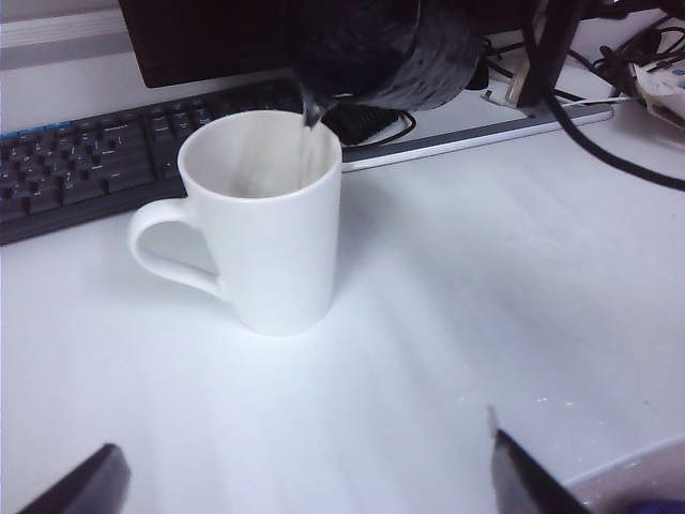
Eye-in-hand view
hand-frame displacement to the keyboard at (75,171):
left: 22.2 cm, down: 5.4 cm and forward: 32.1 cm
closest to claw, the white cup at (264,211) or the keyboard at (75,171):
white cup
